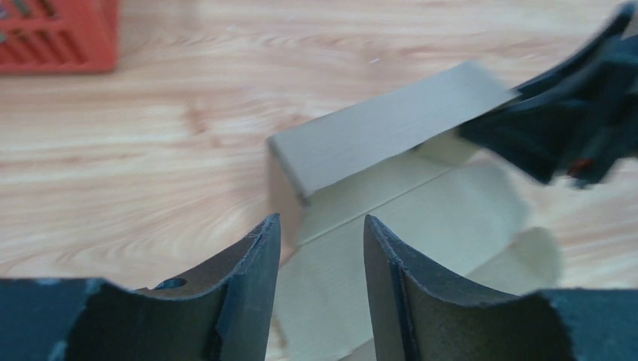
**Which is nearer to the fingers' tips: the paper box seen at (371,159) or the red basket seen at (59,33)?**
The paper box.

